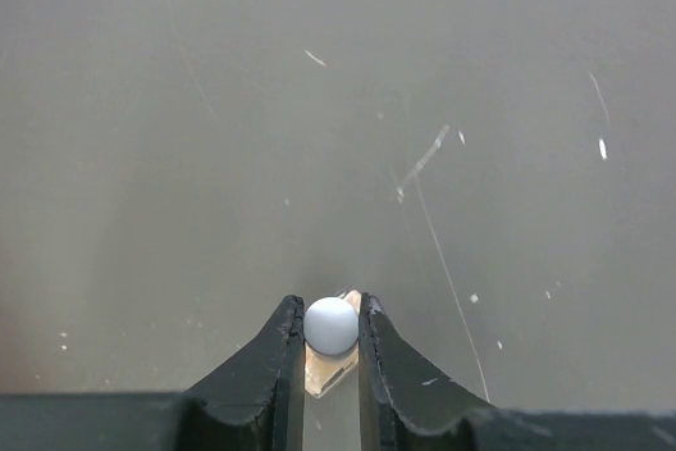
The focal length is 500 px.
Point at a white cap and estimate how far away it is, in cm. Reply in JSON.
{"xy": [332, 323], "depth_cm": 13.1}
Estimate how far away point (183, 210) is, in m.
0.22
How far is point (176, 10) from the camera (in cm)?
24.4
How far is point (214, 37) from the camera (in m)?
0.24
